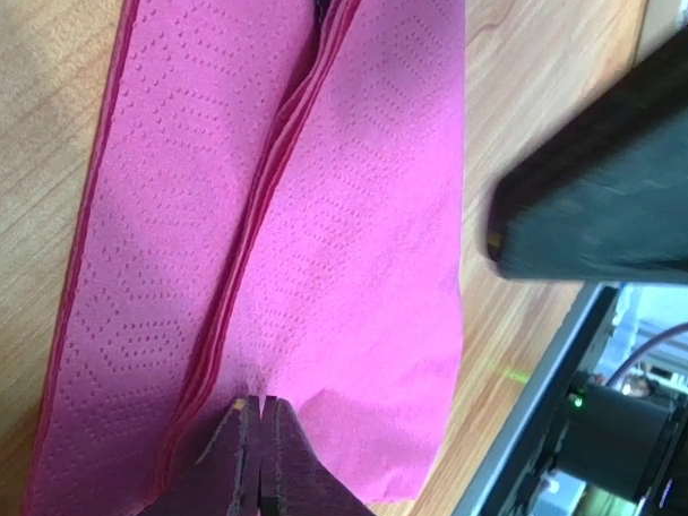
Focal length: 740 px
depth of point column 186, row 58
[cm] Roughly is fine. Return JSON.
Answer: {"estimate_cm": 10}
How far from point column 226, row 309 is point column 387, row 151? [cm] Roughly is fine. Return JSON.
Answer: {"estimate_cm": 5}
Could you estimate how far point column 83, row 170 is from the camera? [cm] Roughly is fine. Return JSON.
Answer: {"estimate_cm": 9}
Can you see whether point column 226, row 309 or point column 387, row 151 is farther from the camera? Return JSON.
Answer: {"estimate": "point column 387, row 151"}
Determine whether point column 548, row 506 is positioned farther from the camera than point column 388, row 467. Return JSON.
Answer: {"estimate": true}
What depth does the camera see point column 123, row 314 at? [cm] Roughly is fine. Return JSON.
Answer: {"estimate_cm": 11}
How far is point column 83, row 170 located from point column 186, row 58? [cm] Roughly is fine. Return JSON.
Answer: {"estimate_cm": 2}
